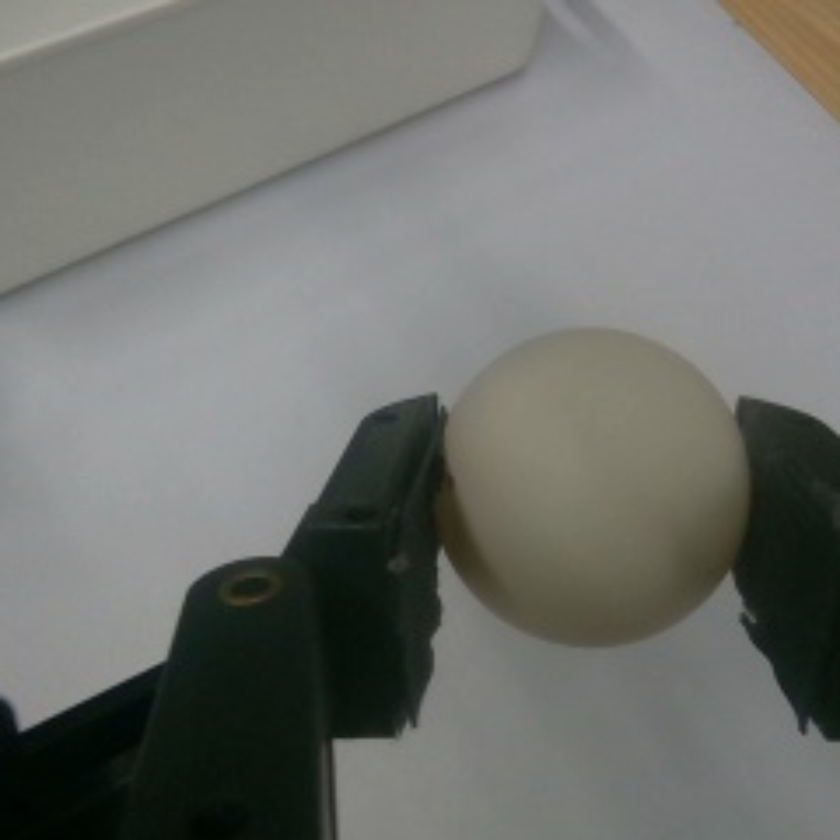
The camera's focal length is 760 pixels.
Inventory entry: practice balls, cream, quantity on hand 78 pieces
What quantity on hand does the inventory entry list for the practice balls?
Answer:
78 pieces
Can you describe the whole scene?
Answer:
Two dark gripper fingers with worn edges hold a smooth, off-white ball between them. Below is a white sheet or surface, with the side of a pale box-like object at the upper left. A bit of wood-toned surface shows in the top right corner.
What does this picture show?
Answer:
A dark robotic gripper holds a cream-colored ball above a white surface, with part of a pale box-like object nearby.
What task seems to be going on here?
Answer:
The gripper seems to be picking up or moving a ball.
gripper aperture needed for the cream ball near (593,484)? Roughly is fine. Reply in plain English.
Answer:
That'd be about 4 centimetres.
